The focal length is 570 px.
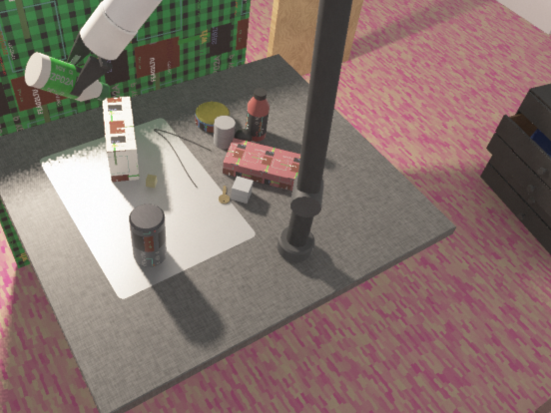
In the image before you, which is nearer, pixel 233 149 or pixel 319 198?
pixel 319 198

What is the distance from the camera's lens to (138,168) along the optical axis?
1.23 meters

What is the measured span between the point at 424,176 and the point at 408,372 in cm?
92.0

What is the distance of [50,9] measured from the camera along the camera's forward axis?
1348 millimetres

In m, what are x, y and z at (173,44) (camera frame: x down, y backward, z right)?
(-0.467, -1.628, -0.295)

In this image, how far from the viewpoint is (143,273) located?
1.10 m

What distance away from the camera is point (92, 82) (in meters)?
0.91

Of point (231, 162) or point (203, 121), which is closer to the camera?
point (231, 162)

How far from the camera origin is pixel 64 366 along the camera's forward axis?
5.622 feet

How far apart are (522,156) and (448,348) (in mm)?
782

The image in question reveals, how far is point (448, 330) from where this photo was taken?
1.96 m

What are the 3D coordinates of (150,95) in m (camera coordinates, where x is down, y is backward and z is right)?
(-0.286, -1.452, -0.322)

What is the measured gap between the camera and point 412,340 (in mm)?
1914

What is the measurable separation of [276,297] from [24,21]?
88.8 cm

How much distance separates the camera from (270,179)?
1.28 metres

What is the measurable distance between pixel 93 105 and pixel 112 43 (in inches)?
31.75
